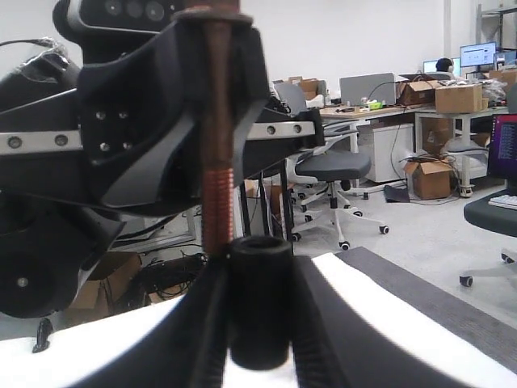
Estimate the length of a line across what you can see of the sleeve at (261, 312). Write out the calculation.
Physical span: about 3.5 cm
Opposite edges: (260, 236), (262, 369)
Apparent span = sqrt((262 - 260)^2 + (369 - 236)^2) = 133 px
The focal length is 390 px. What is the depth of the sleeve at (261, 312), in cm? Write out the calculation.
Depth = focal length * physical span / apparent span = 390 * 3.5 / 133 = 10.3 cm
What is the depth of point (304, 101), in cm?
285.0
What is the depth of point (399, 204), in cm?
324.6
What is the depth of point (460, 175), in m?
3.234
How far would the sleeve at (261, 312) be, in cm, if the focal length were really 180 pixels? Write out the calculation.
Depth = focal length * physical span / apparent span = 180 * 3.5 / 133 = 4.7 cm
